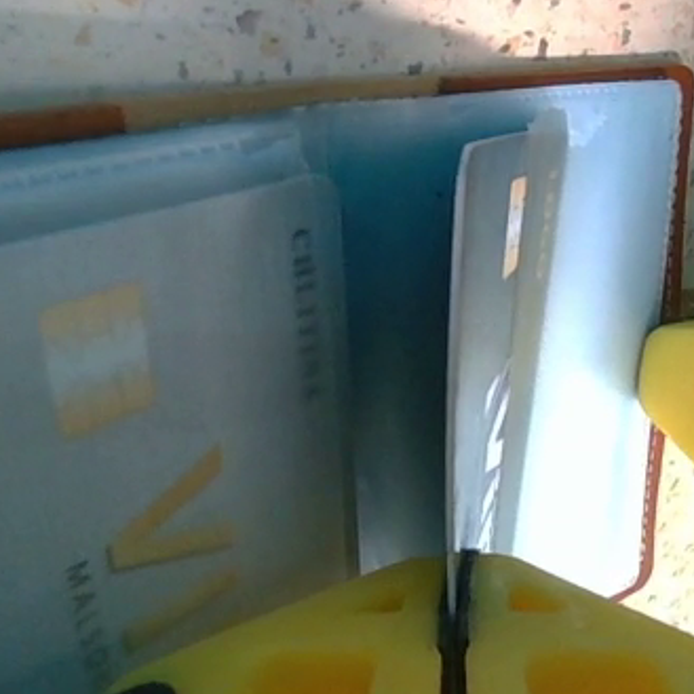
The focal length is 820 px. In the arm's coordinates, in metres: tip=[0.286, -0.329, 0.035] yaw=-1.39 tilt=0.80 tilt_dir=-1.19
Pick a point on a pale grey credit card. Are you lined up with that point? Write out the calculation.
Pale grey credit card: pixel (496, 323)
Going straight down, the gripper lands at: (352, 531)
Offset right in the picture ~ 0.019 m
Offset up in the picture ~ 0.025 m
Picture right, in the arm's axes = (cos(yaw), sin(yaw)) = (cos(-1.39), sin(-1.39)) = (0.180, -0.984)
Picture up, in the arm's axes = (-sin(yaw), cos(yaw)) = (0.984, 0.180)
Move = offset right * picture right + offset up * picture up = 0.019 * (0.180, -0.984) + 0.025 * (0.984, 0.180) = (0.028, -0.014) m
Goal = tip + move = (0.286, -0.329) + (0.028, -0.014) = (0.314, -0.343) m
Distance to move = sqrt(0.028**2 + (-0.014)**2) = 0.031 m
Lined up (within 0.02 m)? 0.031 >= 0.02, so no
